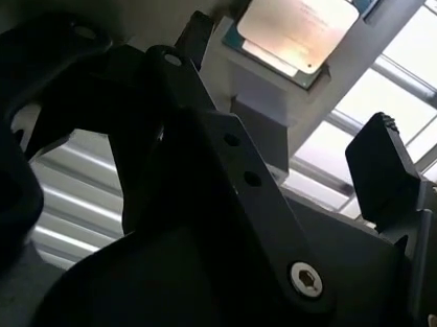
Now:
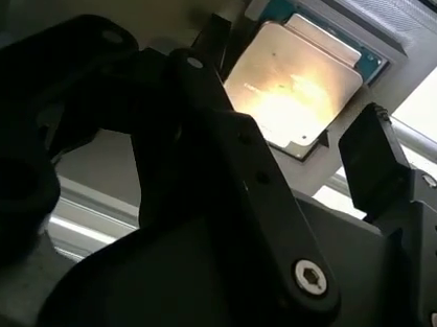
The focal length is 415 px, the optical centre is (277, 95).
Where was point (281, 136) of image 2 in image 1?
[290, 65]
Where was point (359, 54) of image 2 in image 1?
out of view
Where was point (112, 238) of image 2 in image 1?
hidden
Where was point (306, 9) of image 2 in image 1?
out of view
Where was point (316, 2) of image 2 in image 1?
out of view
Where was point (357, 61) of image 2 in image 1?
out of view
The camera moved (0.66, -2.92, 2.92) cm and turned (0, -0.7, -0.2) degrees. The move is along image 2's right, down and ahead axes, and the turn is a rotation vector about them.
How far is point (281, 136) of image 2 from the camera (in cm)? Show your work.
In image 1: (290, 65)
Lens distortion: small
Without the rotation = (290, 65) rotated by (0, 0.7, 0.2) degrees = (295, 65)
Disparity in y = 65 - 136 = -71 px
Pixels from centre = 65 - 95 = -30 px
Depth = (focal length · move down - pixels from centre · move ahead) / disparity = (415 · (-2.92) - (-30) · 2.92) / (-71) = (-1211.8 - (-87.6)) / (-71) = -1124.2 / (-71) = 15.8 cm
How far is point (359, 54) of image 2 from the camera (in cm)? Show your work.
In image 1: out of view, so can't triangulate
Estimated depth ≈ 14.2 cm
